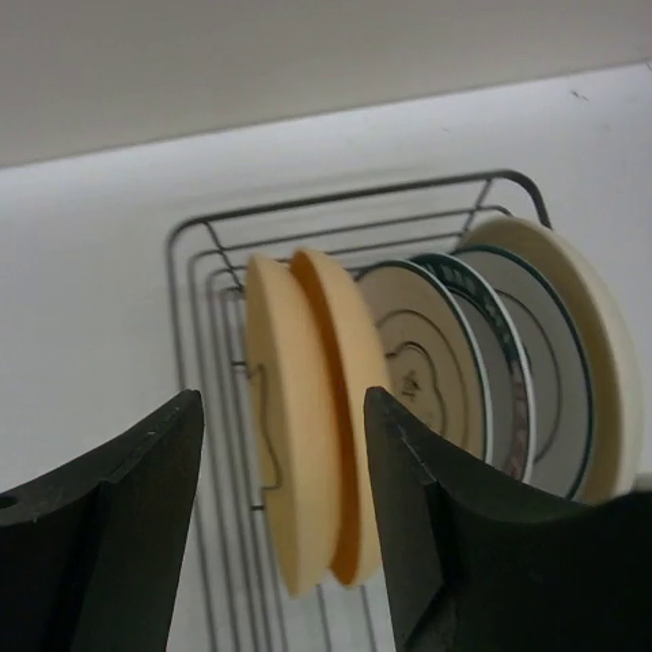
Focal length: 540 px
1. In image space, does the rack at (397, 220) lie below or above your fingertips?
In the 2D image, the rack at (397, 220) is above the fingertips.
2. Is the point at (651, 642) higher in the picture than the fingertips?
No.
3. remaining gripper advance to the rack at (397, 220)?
I'd say 0.291 m.
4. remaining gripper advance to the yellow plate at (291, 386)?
I'd say 0.049 m.
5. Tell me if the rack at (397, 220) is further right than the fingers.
yes
